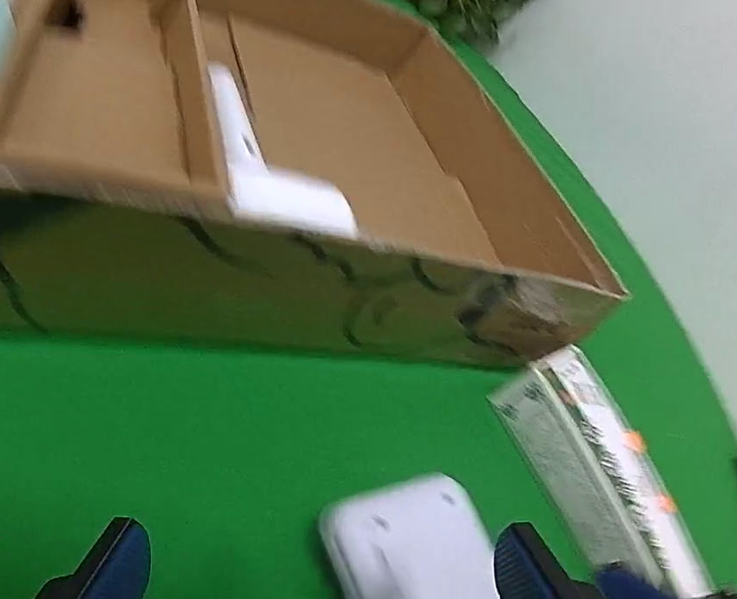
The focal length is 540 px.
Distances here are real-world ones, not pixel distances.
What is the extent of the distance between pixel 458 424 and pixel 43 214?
20.8cm

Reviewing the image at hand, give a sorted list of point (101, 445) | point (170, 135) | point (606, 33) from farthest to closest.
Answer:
1. point (606, 33)
2. point (170, 135)
3. point (101, 445)

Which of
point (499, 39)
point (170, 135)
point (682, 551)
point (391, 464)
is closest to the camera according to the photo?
point (170, 135)

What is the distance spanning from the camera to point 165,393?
0.581 ft

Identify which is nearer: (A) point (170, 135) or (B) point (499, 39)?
(A) point (170, 135)

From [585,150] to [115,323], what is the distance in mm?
858

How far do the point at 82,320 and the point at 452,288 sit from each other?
0.138m

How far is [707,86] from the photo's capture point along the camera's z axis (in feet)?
2.146

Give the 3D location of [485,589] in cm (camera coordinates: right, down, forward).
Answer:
(4.4, 10.1, 16.6)

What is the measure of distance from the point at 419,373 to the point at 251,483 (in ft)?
0.371

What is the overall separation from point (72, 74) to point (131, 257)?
4.15 inches

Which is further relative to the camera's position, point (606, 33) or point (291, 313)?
point (606, 33)

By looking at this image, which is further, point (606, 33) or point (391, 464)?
point (606, 33)

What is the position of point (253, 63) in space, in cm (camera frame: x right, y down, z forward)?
(-8.2, -18.1, 37.0)

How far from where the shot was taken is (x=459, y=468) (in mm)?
238

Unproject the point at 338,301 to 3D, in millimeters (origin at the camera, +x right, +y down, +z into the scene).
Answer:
(-11, 1, 195)

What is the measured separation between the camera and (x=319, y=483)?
0.190 meters

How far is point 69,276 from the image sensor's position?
0.136 metres

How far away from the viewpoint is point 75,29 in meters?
0.230

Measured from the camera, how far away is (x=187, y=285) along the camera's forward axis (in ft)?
0.520

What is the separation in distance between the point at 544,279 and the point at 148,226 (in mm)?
169

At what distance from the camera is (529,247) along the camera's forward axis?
35.7 centimetres

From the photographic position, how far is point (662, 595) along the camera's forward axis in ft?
0.516
